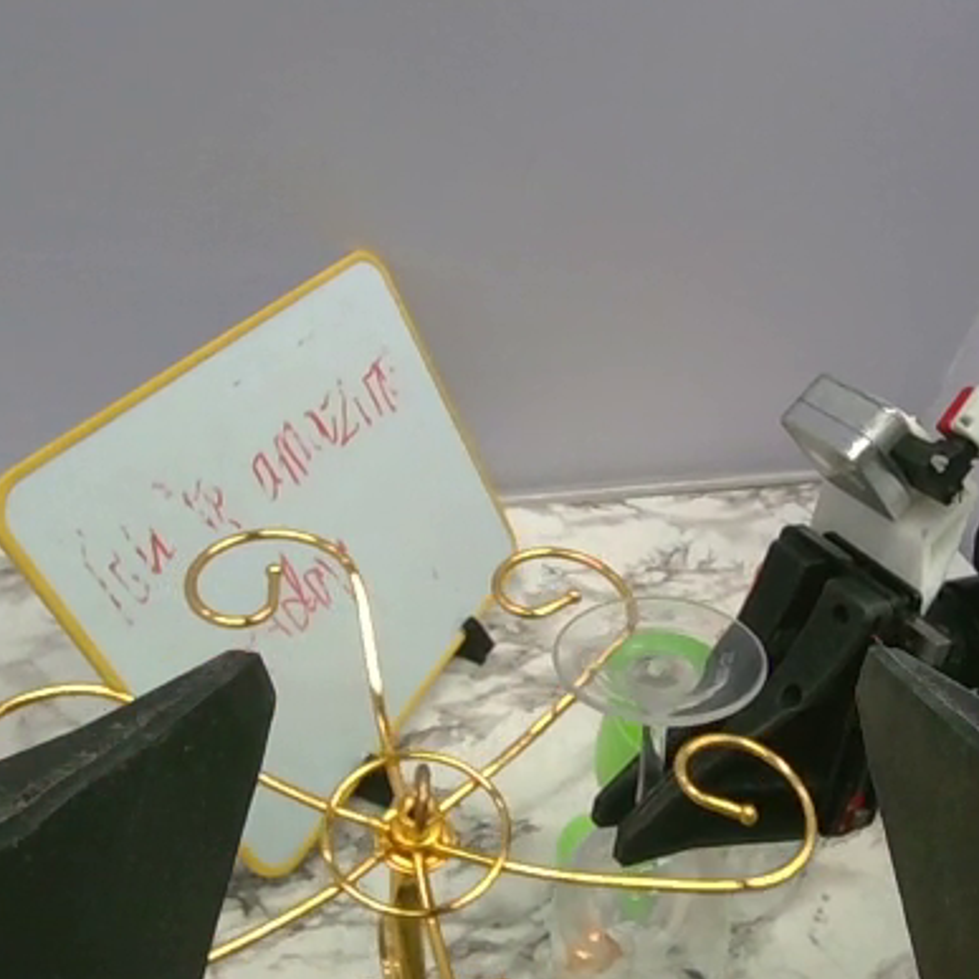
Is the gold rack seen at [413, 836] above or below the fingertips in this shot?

Below.

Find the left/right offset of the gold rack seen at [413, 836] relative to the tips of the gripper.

Left 5.4 cm.

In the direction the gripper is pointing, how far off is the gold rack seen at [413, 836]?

4.6 cm.

